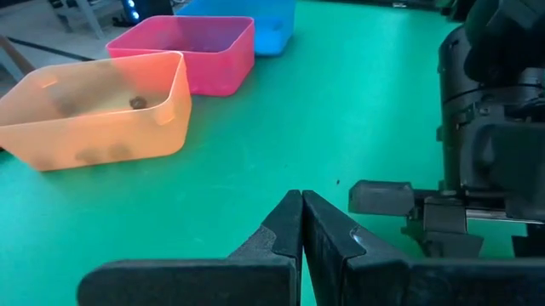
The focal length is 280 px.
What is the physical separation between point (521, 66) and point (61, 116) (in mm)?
464

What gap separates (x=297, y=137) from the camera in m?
0.303

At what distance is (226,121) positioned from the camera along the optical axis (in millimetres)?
340

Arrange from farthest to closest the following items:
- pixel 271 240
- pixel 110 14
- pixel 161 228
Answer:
pixel 110 14, pixel 161 228, pixel 271 240

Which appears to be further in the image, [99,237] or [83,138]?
[83,138]

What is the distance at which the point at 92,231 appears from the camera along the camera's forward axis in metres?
0.239

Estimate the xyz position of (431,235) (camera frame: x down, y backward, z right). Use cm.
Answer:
(4.5, -15.0, 8.6)

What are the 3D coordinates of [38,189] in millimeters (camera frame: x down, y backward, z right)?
(36, -287, -249)

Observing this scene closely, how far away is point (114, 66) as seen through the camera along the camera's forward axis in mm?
348

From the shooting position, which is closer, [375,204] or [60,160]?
[375,204]

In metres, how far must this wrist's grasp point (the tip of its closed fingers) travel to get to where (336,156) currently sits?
0.175

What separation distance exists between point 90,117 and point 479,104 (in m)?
0.307

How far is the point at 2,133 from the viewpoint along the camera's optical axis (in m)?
0.255

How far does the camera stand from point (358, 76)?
1.270 feet

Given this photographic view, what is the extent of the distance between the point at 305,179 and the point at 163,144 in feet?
0.510

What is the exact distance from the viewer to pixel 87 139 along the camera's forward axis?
274 millimetres

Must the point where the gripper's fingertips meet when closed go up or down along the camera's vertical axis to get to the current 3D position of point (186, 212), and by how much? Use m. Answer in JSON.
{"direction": "down", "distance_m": 0.032}

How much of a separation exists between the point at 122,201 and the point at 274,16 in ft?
1.431

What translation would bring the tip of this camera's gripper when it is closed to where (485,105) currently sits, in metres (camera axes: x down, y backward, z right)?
(-0.047, -0.045, 0.109)

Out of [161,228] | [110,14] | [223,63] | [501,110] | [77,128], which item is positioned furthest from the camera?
[110,14]

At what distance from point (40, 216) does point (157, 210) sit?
4.60 inches

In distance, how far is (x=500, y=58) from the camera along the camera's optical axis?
153 millimetres

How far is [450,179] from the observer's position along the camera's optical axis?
15.6 cm

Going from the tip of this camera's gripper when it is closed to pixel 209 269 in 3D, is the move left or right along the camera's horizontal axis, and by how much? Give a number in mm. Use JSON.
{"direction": "left", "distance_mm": 19}

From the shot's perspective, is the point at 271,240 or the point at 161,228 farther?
the point at 161,228

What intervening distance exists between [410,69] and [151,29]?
16.08 inches

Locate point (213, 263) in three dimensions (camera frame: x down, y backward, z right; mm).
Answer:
(14, -35, -8)
